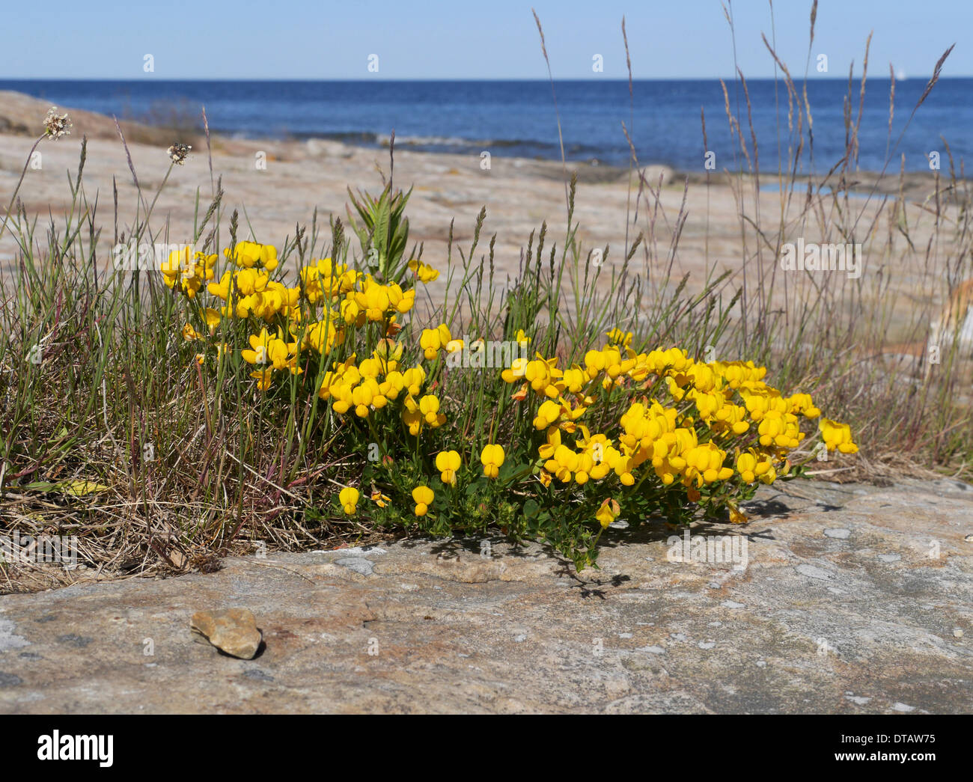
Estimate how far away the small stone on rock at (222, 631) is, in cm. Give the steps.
Edge pixels: (192, 628), (258, 628)
Real size ≈ 2.8 cm
Size in pixels = 258 − 192 = 66 px
Focal length ≈ 1560 px
Distance from the camera = focal length × real size / size in pixels = 1560 × 2.8 / 66 = 66.2 cm
